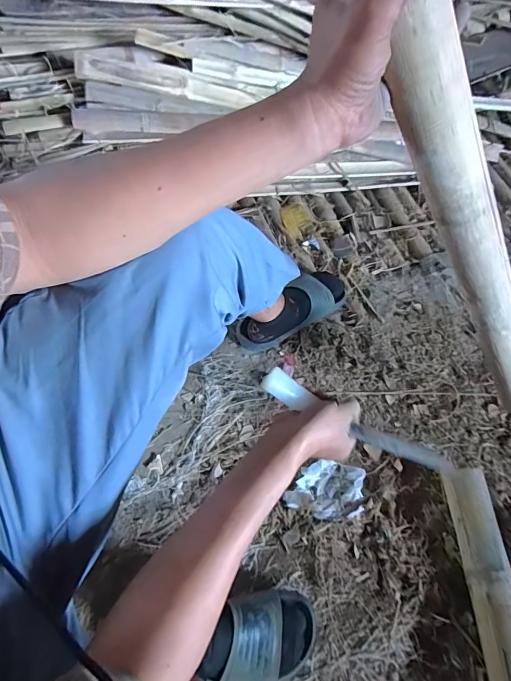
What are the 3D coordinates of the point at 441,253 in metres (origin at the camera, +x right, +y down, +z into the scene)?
(0.496, -0.233, 1.047)

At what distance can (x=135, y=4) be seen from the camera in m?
1.04

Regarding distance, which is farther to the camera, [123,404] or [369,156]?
[369,156]

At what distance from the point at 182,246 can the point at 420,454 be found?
1.532ft

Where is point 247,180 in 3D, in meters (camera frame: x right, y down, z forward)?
(-0.006, -0.129, 0.315)

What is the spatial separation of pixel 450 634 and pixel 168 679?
570mm

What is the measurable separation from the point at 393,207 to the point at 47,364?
1013 mm

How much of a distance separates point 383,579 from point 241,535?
45.2cm

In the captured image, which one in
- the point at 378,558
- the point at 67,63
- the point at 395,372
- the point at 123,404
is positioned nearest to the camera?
the point at 123,404

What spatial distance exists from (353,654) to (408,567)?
0.16 meters

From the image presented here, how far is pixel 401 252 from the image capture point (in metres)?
1.05

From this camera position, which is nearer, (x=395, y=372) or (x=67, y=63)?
(x=395, y=372)

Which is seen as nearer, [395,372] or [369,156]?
[395,372]

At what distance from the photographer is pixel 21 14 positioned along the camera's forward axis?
1050mm

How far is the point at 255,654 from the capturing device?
1.849 feet

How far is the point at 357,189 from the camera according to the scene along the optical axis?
1.11 meters

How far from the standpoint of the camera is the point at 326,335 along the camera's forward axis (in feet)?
3.04

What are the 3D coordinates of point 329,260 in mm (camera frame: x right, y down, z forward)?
(190, -206, 1005)

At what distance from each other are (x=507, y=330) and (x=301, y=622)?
1.695ft

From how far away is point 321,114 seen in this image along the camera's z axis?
0.28 meters

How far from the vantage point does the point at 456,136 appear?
1.042 feet

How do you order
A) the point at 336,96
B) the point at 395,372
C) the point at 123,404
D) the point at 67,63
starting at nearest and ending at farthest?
the point at 336,96 < the point at 123,404 < the point at 395,372 < the point at 67,63

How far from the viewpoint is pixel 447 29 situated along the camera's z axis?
0.27m
